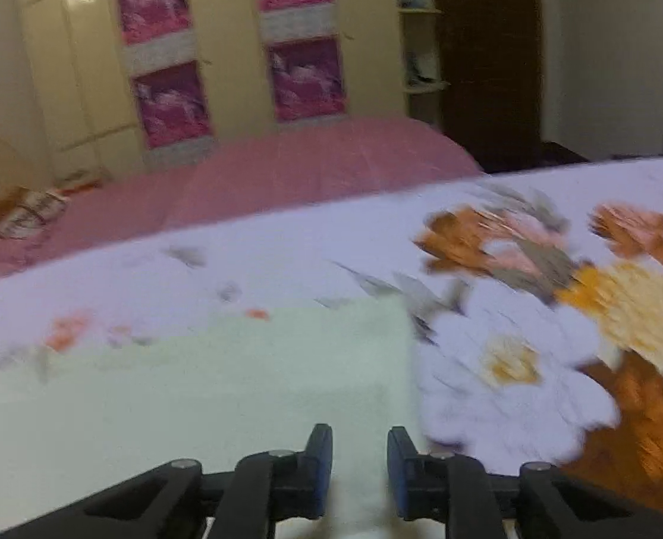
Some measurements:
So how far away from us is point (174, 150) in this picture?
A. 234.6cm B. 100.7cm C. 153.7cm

A

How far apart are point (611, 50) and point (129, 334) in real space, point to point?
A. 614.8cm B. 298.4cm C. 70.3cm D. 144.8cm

B

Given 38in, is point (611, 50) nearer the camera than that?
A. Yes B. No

B

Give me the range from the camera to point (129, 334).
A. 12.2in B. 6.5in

A

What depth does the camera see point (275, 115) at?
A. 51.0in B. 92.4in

B

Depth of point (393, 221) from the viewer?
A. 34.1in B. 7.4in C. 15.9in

C

